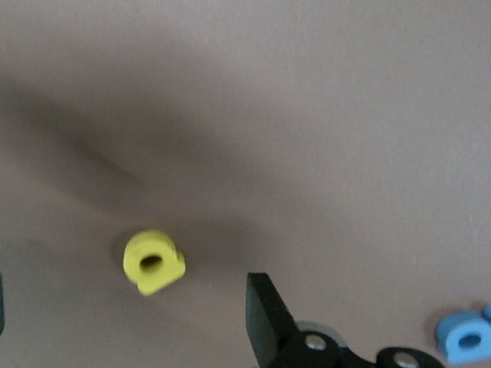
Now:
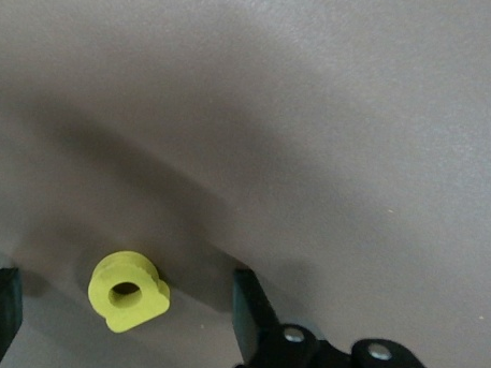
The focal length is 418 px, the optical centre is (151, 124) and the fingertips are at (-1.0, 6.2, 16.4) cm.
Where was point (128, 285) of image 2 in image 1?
[153, 257]
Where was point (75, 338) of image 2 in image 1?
[112, 302]
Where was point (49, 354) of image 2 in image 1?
[92, 316]
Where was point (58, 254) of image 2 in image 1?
[93, 234]
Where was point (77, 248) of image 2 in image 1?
[109, 228]
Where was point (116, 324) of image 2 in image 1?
[145, 288]
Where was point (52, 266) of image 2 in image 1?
[89, 244]
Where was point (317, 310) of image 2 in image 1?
[291, 272]
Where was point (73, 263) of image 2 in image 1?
[109, 241]
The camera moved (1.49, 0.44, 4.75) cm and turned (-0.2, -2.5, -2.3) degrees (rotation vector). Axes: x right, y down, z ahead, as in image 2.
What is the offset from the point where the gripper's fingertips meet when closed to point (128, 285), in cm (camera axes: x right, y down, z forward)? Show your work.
Same point in image 1: (153, 257)
Lens distortion: small
Corrected for the turn = (153, 257) rotated by (0.2, 2.5, 2.3) degrees = (166, 256)
Shift in x = 166 − 128 = 38 px
Pixels from centre = 166 − 151 = 15 px
Depth = (focal length × move right − pixels from centre × move ahead) ÷ shift = (418 × 1.49 − 15 × 4.75) ÷ 38 = (622.82 − 71.25) ÷ 38 = 551.57 ÷ 38 = 14.5 cm
Right of the camera = (x − centre x) × depth ÷ focal length = (128 − 151) × 14.5 ÷ 418 = -0.8 cm
Down from the camera = (y − centre y) × depth ÷ focal length = (285 − 124) × 14.5 ÷ 418 = 5.6 cm
From the fingertips = (right, down, depth) − fingertips = (-0.8, 5.6, 14.5) − (-1.0, 6.2, 16.4) = (0.2, -0.6, -1.9) cm
Would the fingertips close on that exact spot? yes
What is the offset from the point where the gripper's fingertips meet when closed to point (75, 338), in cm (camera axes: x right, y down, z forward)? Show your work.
Same point in image 1: (112, 302)
Lens distortion: small
Corrected for the turn = (112, 302) rotated by (0.2, 2.5, 2.3) degrees = (123, 298)
Shift in x = 123 − 75 = 48 px
Pixels from centre = 123 − 151 = -28 px
Depth = (focal length × move right − pixels from centre × move ahead) ÷ shift = (418 × 1.49 − (-28) × 4.75) ÷ 48 = (622.82 − (-133)) ÷ 48 = 755.82 ÷ 48 = 15.7 cm
Right of the camera = (x − centre x) × depth ÷ focal length = (75 − 151) × 15.7 ÷ 418 = -2.9 cm
Down from the camera = (y − centre y) × depth ÷ focal length = (338 − 124) × 15.7 ÷ 418 = 8.0 cm
From the fingertips = (right, down, depth) − fingertips = (-2.9, 8.0, 15.7) − (-1.0, 6.2, 16.4) = (-1.9, 1.8, -0.7) cm
Would the fingertips close on that exact spot? no
